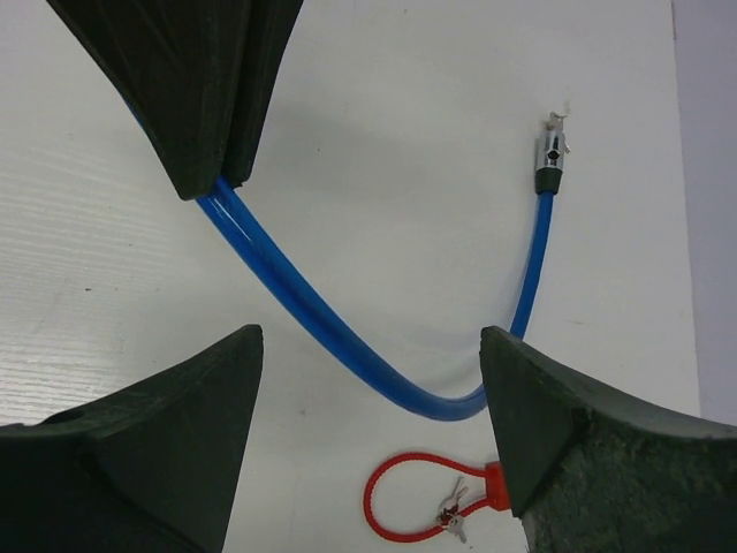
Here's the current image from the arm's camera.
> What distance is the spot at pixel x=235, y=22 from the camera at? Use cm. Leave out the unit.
10.6
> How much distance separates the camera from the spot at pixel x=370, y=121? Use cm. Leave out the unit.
37.4
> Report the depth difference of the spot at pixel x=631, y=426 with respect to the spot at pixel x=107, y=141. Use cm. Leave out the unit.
-21.8
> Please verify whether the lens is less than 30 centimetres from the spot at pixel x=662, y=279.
no
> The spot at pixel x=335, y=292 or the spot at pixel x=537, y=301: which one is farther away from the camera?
spot at pixel x=537, y=301
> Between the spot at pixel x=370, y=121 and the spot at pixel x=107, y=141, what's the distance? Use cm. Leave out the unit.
19.4
